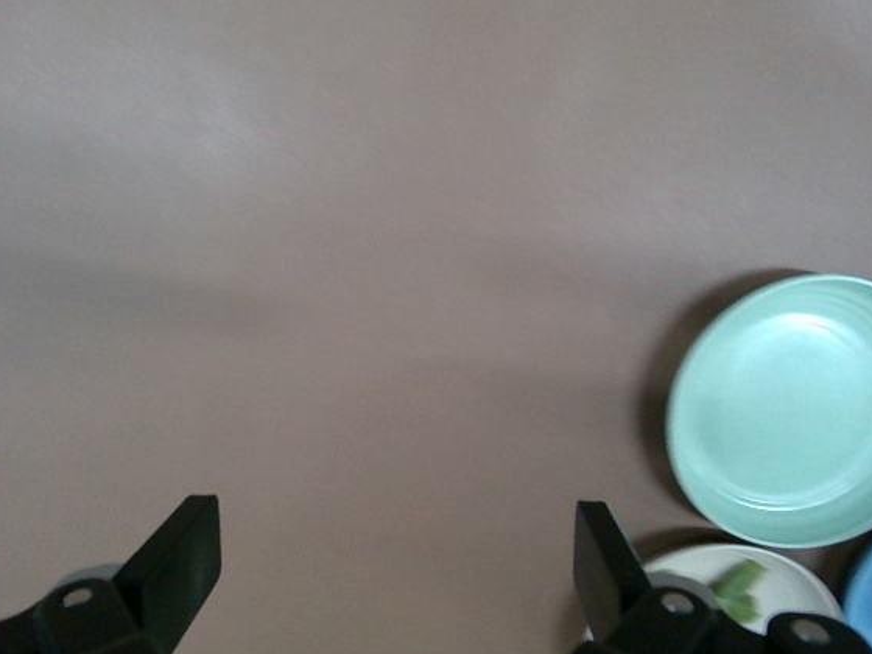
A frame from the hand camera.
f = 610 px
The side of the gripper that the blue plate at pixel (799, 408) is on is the right.
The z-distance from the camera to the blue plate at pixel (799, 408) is 42.3 cm.
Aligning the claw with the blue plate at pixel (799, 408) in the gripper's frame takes 26.7 cm to the right and 3.6 cm down.
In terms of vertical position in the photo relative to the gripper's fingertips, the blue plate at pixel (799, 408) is further up.
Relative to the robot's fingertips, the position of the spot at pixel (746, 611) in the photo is lower.
